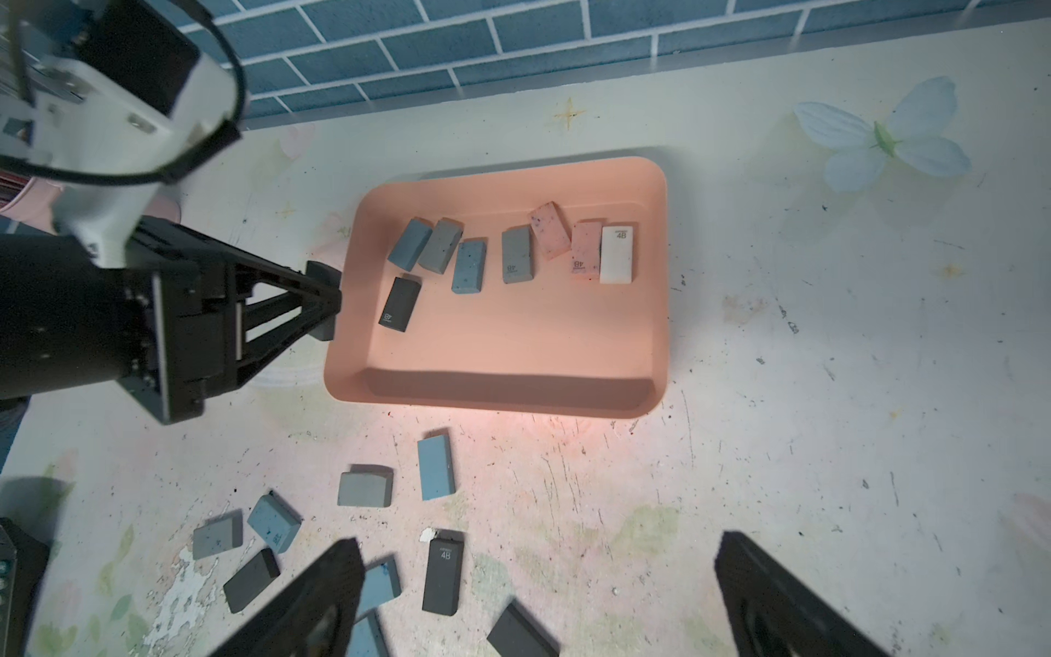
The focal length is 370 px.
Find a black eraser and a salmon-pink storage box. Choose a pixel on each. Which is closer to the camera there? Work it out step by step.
Black eraser: at (403, 295), depth ~ 34.7 cm
Salmon-pink storage box: at (556, 343), depth ~ 30.8 cm
Comparison: 30.8 < 34.7
Closer: salmon-pink storage box
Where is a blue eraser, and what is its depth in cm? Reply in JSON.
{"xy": [436, 455], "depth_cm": 30.0}
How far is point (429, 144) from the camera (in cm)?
40.5
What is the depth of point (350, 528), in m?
0.313
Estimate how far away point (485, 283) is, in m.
0.340
